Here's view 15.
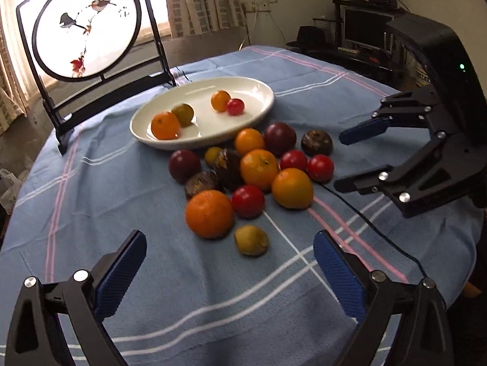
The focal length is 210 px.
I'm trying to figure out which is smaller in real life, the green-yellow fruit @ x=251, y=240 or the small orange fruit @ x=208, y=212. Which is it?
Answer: green-yellow fruit
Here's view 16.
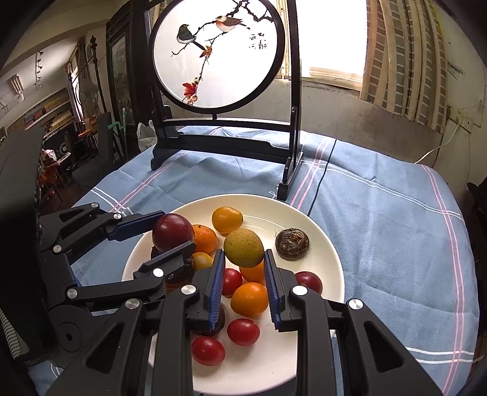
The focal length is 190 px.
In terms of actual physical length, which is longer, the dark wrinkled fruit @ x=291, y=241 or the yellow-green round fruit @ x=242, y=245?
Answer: dark wrinkled fruit
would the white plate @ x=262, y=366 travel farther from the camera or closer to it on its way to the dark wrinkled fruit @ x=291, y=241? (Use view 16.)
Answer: farther
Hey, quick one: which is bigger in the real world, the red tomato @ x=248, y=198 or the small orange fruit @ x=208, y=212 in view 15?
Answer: small orange fruit
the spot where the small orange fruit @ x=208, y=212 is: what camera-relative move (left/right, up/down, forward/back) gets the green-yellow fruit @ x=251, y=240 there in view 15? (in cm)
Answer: left 3.5; up 1.9; forward 1.7
